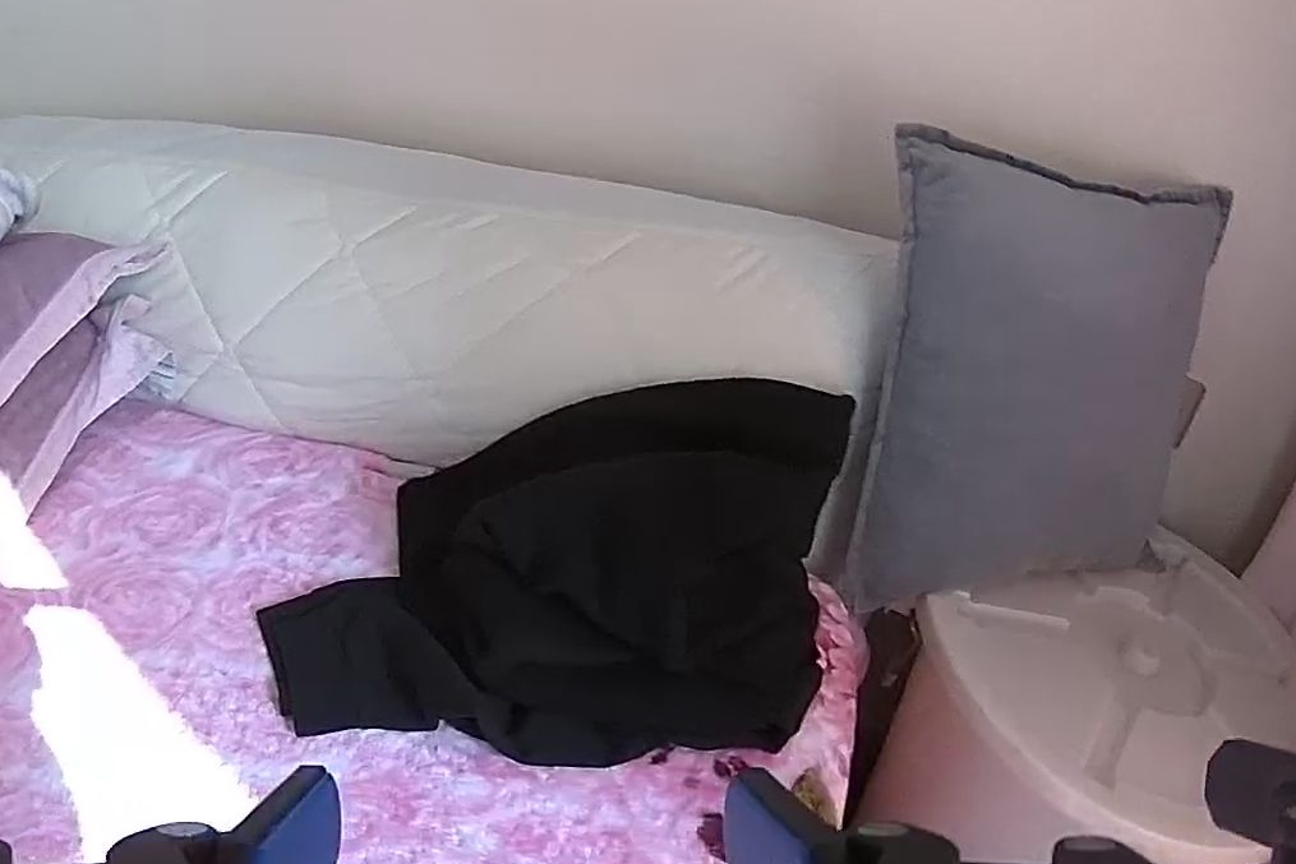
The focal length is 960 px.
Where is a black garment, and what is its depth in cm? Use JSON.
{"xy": [598, 595], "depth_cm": 66.3}
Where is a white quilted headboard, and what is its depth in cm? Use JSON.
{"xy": [392, 301], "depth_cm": 85.3}
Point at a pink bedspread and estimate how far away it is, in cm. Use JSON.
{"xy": [93, 698], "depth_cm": 68.7}
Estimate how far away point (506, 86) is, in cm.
90.3
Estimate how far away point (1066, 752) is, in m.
0.67
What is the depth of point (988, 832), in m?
0.72
